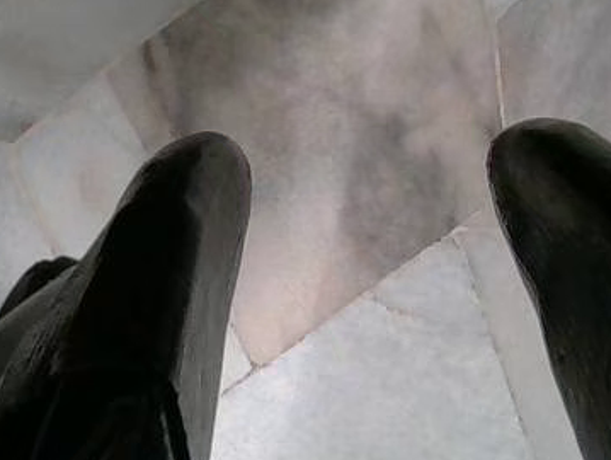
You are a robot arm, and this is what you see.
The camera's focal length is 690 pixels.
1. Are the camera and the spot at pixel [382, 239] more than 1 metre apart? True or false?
false
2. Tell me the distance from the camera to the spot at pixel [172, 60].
0.619 metres
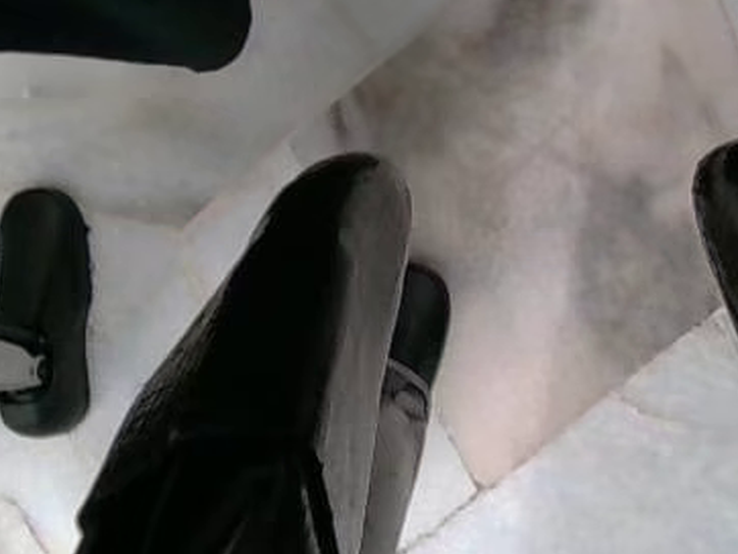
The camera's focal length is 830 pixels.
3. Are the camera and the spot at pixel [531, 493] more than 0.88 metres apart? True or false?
false
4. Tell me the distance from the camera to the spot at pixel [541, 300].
0.640 metres
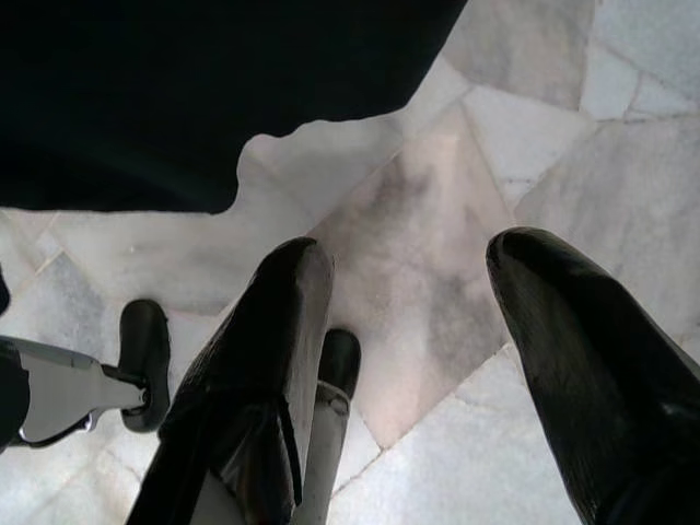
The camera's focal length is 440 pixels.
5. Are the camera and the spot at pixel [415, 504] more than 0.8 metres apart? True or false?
false
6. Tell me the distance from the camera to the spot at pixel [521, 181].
0.649 metres
